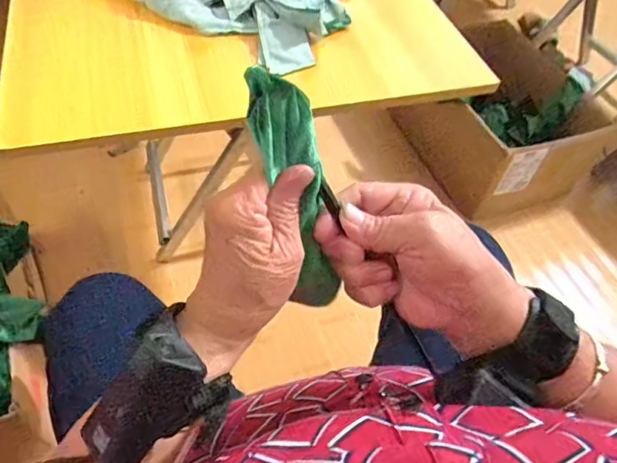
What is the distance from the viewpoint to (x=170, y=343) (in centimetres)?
21.7

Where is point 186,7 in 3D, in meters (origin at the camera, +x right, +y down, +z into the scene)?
(-0.162, -0.296, 0.629)

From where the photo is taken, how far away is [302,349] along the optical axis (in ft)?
3.13

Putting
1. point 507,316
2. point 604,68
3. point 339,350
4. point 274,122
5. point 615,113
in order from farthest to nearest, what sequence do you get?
point 604,68 > point 615,113 > point 339,350 > point 507,316 > point 274,122

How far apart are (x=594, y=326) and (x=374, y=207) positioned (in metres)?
1.01

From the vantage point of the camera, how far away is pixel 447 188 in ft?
4.19

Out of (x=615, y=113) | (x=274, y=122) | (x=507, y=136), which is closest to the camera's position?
(x=274, y=122)

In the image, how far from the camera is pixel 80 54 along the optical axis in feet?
1.96

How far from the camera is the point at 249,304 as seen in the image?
0.26 m

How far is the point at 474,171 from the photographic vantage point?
1.16 m

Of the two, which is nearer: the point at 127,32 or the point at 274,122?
the point at 274,122

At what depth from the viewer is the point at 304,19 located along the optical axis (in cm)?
62.0

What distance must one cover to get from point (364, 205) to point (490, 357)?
0.11m

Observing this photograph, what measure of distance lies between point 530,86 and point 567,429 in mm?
1230

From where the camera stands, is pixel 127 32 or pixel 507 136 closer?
pixel 127 32

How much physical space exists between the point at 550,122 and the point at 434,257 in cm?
118.2

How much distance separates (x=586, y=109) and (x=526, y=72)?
16.86 inches

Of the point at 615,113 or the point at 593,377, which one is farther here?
the point at 615,113

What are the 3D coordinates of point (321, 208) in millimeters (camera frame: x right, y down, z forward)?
(7, -13, 280)

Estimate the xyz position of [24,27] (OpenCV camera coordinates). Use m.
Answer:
(-0.375, -0.270, 0.610)

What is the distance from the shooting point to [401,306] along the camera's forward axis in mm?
299

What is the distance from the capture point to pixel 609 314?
1105 mm

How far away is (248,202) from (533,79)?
1.23 m
